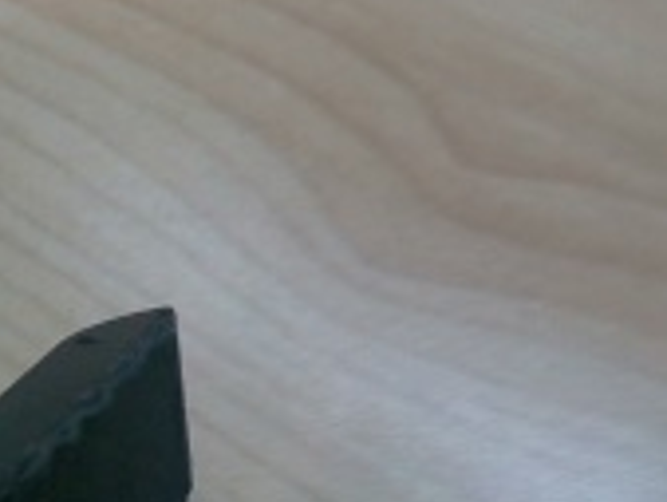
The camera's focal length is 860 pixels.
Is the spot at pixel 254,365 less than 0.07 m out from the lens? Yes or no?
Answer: No.
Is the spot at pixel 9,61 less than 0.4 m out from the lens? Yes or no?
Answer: Yes.
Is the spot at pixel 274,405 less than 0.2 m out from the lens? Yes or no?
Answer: Yes.
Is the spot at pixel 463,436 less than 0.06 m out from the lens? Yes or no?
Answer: No.
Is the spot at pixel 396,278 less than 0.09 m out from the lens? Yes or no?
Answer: No.
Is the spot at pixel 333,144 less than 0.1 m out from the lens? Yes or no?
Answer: No.
